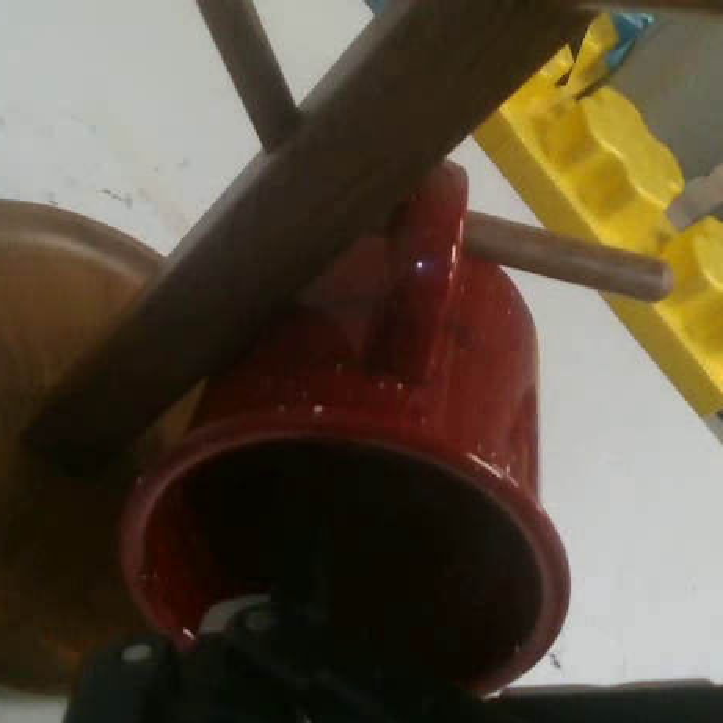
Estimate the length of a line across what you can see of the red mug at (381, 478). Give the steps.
True size ~ 9.4 cm
Endpoints: (257, 342), (543, 654)
Size in pixels = sqrt((543 - 257)**2 + (654 - 342)**2) = 423 px
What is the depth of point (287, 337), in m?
0.198
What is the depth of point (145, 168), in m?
0.359
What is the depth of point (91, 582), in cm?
24.6
